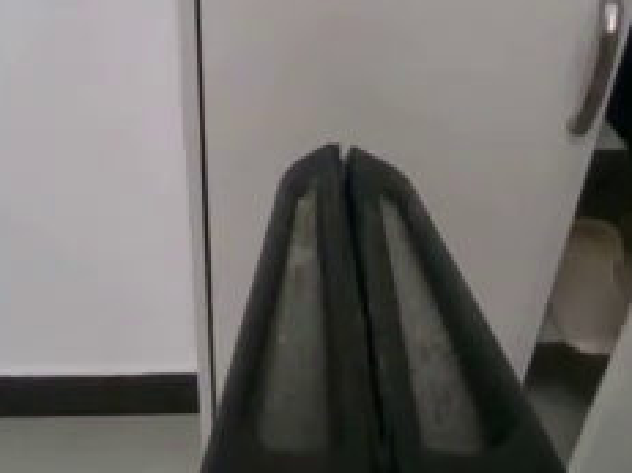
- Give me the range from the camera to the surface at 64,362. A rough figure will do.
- Around 98 centimeters.
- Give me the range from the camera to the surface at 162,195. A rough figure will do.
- Around 84 centimeters.
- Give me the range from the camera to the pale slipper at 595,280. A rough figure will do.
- Around 77 centimeters.
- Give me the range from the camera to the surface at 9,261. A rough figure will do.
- Around 87 centimeters.
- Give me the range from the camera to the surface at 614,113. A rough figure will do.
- Around 62 centimeters.
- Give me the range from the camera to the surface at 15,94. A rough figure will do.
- Around 75 centimeters.
